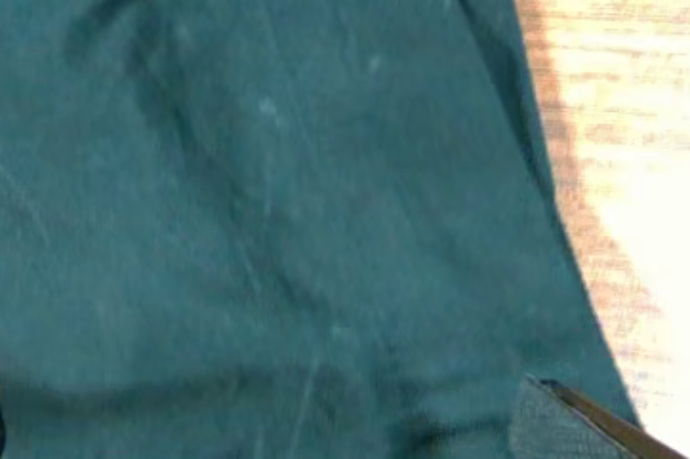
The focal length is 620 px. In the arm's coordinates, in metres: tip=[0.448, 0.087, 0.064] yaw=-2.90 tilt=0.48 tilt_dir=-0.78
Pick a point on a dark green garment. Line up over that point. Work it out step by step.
Dark green garment: at (105, 141)
Where the gripper would land: (345, 304)
Offset right in the picture ≈ -0.073 m
Offset up in the picture ≈ 0.045 m
Picture right, in the arm's axes = (cos(yaw), sin(yaw)) = (cos(-2.90), sin(-2.90)) = (-0.971, -0.239)
Picture up, in the arm's axes = (-sin(yaw), cos(yaw)) = (0.239, -0.971)
Move = offset right · picture right + offset up · picture up = -0.073 · (-0.971, -0.239) + 0.045 · (0.239, -0.971) = (0.082, -0.026) m
Goal = tip + move = (0.448, 0.087) + (0.082, -0.026) = (0.530, 0.061) m
Distance to move = √(0.082² + (-0.026)²) = 0.086 m
Already lined up (within 0.02 m)? 0.086 ≥ 0.02, so no
